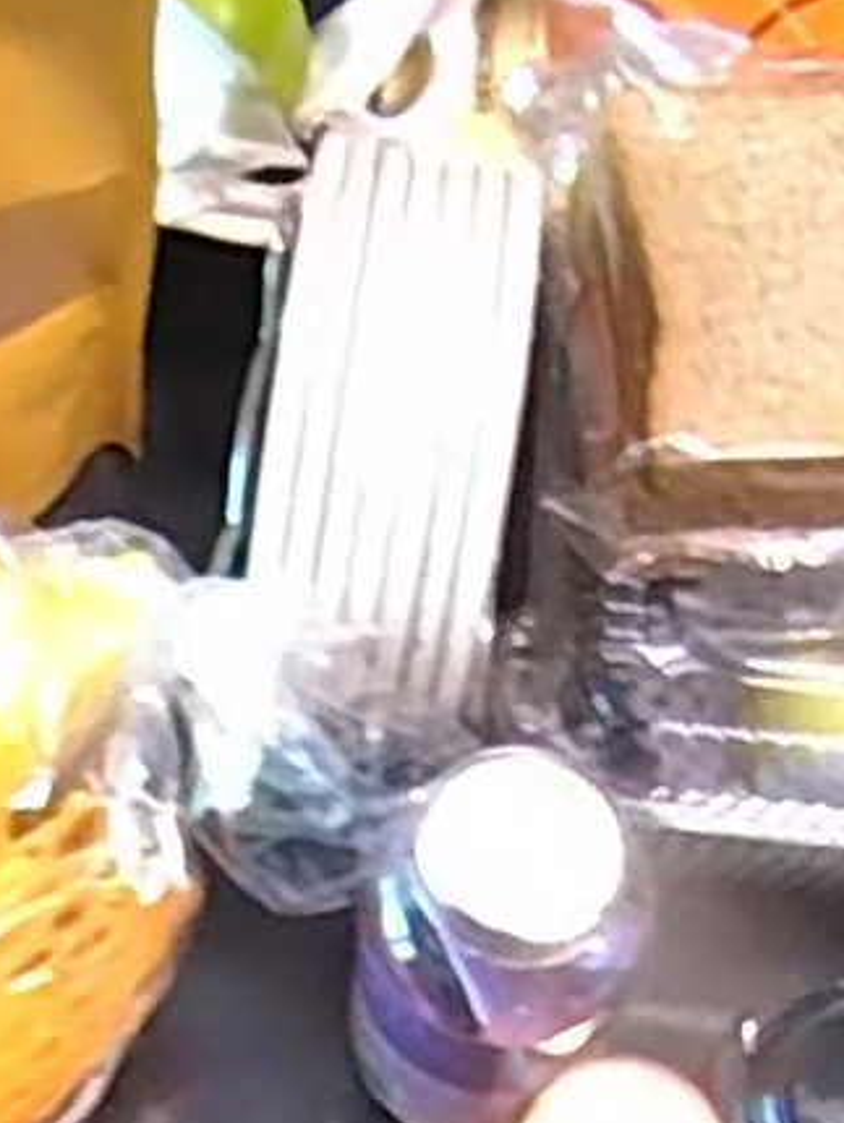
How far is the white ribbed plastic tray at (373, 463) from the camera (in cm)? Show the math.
Edges: (455, 153), (373, 714)
True span ≈ 14.0 cm
Apparent span = √((455 - 373)² + (714 - 153)²) = 567 px
Focal length ≈ 1900 px
Distance = focal length × true span / apparent span = 1900 × 14.0 / 567 = 46.9 cm
